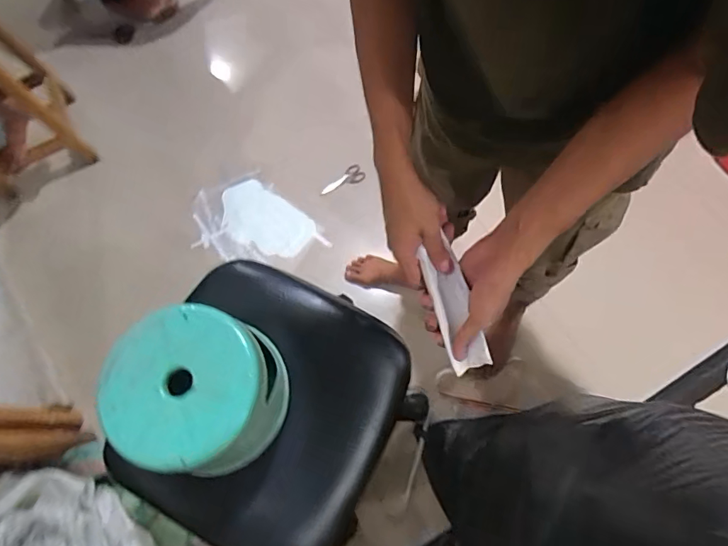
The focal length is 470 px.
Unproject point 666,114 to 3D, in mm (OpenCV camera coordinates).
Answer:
(253, -133, 393)

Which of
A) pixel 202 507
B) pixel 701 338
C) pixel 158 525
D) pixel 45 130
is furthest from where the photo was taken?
pixel 45 130

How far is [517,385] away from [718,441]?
614 millimetres

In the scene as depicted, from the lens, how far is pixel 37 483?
3.575 feet

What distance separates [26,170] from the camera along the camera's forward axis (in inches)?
59.96

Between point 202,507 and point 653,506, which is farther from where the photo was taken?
point 202,507

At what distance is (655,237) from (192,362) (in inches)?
57.67

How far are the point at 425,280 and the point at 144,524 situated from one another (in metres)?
0.974

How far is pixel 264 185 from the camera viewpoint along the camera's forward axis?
152.5cm

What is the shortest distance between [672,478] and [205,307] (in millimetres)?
679

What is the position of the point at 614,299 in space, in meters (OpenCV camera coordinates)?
(0.766, 0.080, 1.436)

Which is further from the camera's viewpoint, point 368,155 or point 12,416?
point 368,155

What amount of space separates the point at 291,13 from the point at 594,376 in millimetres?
1603

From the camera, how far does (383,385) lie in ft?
2.876

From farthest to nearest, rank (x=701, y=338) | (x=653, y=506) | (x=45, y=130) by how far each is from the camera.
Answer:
(x=45, y=130), (x=701, y=338), (x=653, y=506)

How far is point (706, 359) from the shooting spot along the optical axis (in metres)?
1.302

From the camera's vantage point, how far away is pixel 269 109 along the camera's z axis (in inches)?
64.52

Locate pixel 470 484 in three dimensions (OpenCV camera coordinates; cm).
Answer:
(25.2, 50.1, 110.9)

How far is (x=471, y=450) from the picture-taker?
1.160 meters

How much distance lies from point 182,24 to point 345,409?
173.1 cm

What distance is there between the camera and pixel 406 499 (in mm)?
1197

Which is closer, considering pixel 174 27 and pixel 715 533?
pixel 715 533

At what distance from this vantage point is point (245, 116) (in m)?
1.696
